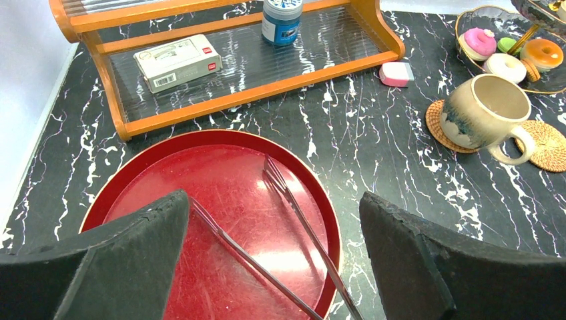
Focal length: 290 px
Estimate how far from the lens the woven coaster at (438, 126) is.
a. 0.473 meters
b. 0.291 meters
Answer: a.
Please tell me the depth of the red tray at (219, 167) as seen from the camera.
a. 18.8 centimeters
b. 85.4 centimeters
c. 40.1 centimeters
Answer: c.
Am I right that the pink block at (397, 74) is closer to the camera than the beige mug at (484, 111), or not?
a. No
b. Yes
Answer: a.
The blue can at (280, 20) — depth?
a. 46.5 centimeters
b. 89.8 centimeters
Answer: a.
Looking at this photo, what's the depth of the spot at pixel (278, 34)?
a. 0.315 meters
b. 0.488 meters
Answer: b.
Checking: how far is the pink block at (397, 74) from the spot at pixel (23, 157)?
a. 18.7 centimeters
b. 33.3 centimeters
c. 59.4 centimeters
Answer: c.
